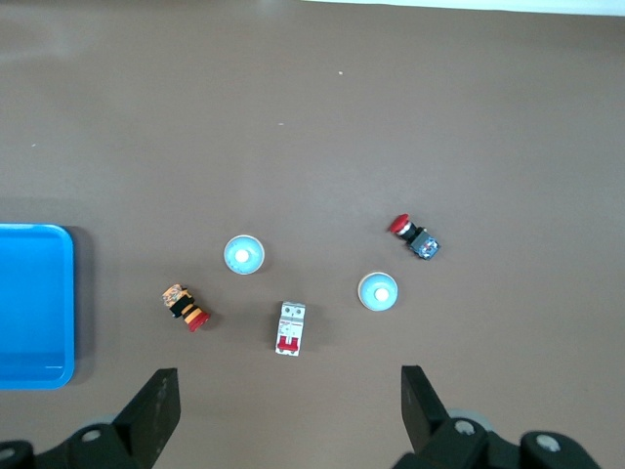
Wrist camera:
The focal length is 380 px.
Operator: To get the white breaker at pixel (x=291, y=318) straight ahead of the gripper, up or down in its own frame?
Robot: It's down.
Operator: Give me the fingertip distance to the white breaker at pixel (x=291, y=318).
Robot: The gap is 418 millimetres.
